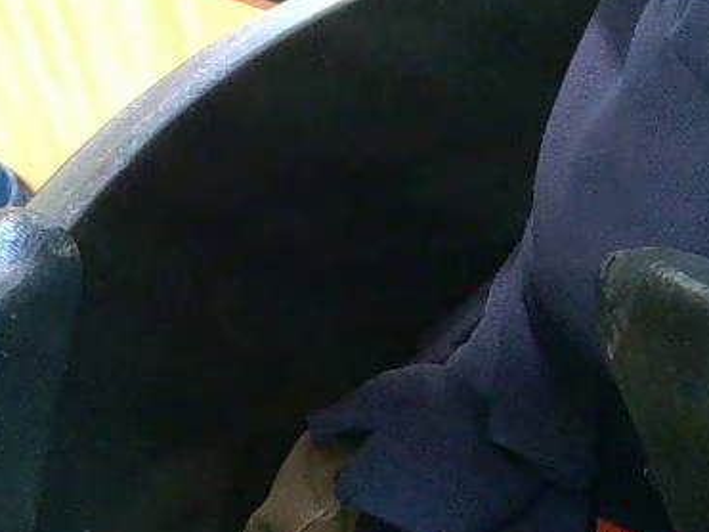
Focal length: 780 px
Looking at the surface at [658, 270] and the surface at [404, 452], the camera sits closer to the surface at [658, 270].
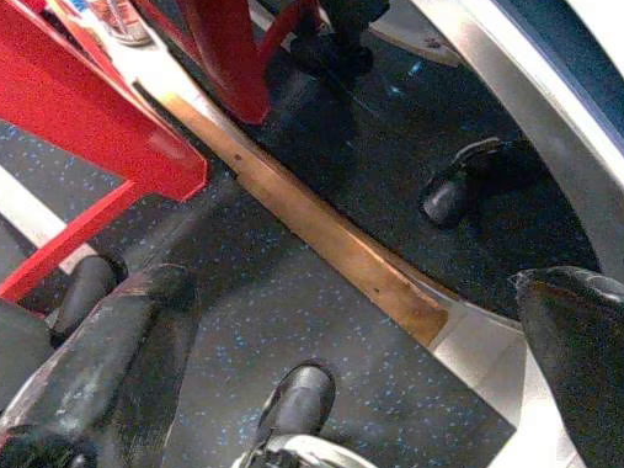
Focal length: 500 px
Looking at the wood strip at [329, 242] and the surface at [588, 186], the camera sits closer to the surface at [588, 186].
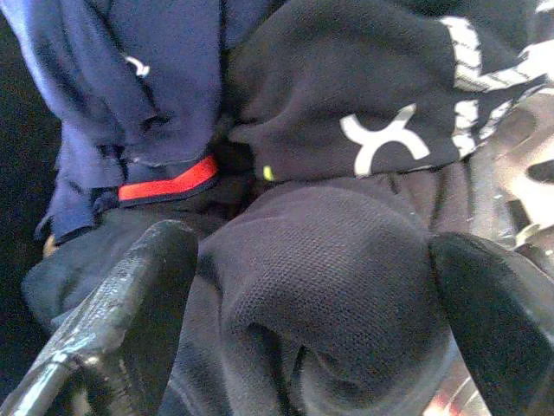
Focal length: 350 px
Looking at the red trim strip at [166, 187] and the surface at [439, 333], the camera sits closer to the surface at [439, 333].
